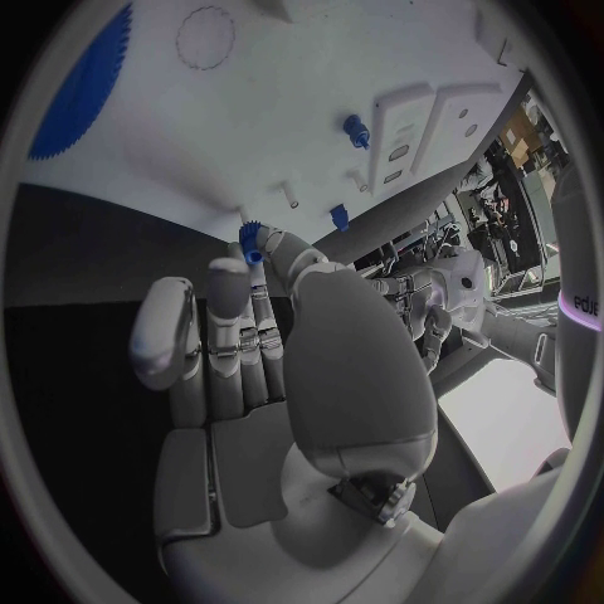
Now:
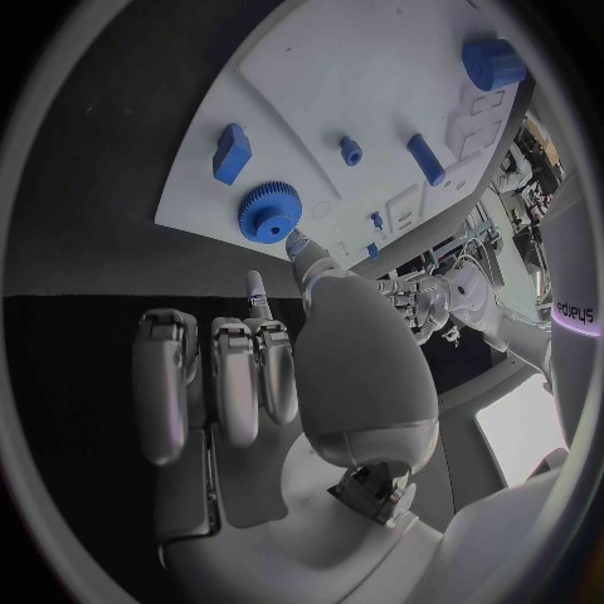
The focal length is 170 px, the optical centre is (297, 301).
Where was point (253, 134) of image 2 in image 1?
out of view
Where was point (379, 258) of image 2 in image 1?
[344, 239]
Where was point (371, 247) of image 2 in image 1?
[338, 211]
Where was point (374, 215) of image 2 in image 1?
[352, 122]
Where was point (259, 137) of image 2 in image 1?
out of view
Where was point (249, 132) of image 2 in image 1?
out of view
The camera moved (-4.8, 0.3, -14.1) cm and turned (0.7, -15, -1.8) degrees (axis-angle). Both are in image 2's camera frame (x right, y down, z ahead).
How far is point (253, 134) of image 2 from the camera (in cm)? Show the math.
Match in image 1: out of view, so can't triangulate
Depth by eye ≈ 8.5 cm
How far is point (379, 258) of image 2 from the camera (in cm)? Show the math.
Match in image 1: (344, 239)
Lens distortion: too large to triangulate
Depth by eye ≈ 43.0 cm
